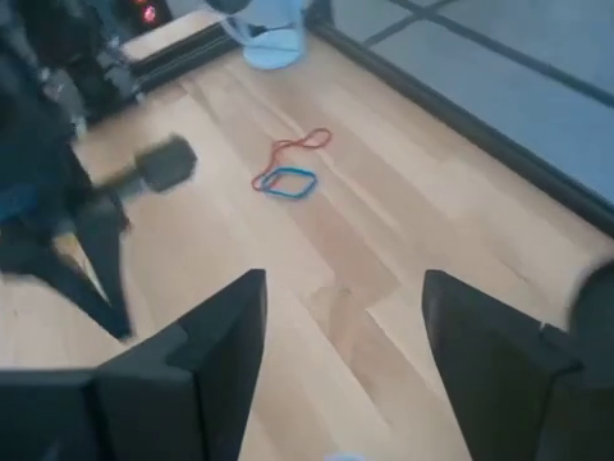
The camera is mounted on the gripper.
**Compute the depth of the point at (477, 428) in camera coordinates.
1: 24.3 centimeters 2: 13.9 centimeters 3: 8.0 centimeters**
3

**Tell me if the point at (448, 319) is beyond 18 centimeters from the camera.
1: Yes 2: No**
2

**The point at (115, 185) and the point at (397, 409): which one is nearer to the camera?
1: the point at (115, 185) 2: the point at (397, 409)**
1

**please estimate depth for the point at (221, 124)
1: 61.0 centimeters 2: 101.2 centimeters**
1

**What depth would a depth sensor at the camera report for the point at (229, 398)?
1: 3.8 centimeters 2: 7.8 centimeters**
2

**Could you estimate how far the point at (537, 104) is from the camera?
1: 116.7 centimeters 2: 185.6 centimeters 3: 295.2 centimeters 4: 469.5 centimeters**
2

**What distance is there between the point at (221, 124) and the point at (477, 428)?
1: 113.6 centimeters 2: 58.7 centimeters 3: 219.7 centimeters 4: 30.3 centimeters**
2

